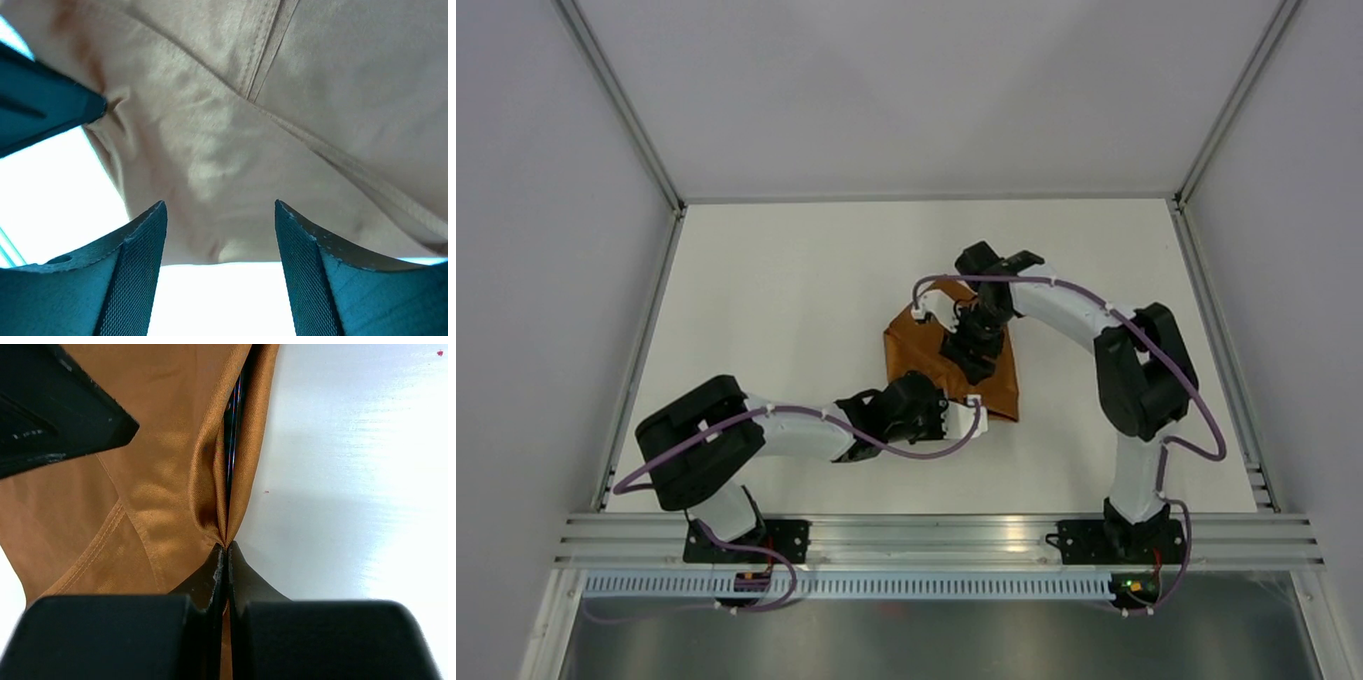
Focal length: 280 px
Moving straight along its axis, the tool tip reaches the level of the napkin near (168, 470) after 54 millimeters.
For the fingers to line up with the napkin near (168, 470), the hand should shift 37 millimeters to the left.
